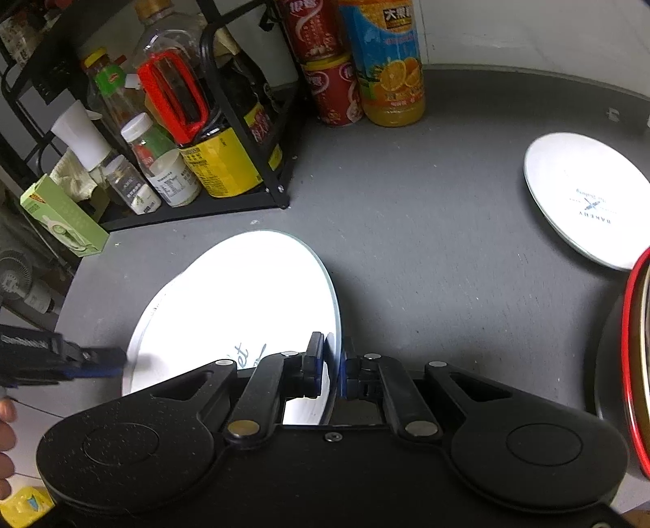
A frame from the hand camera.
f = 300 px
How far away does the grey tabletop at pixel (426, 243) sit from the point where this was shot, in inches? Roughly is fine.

10 inches

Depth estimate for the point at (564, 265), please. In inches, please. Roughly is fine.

8 inches

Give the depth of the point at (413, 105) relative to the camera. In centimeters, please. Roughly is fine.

31 centimeters

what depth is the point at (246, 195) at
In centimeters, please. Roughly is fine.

29 centimeters

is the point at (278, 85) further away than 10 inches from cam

Yes

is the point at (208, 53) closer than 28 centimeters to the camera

Yes

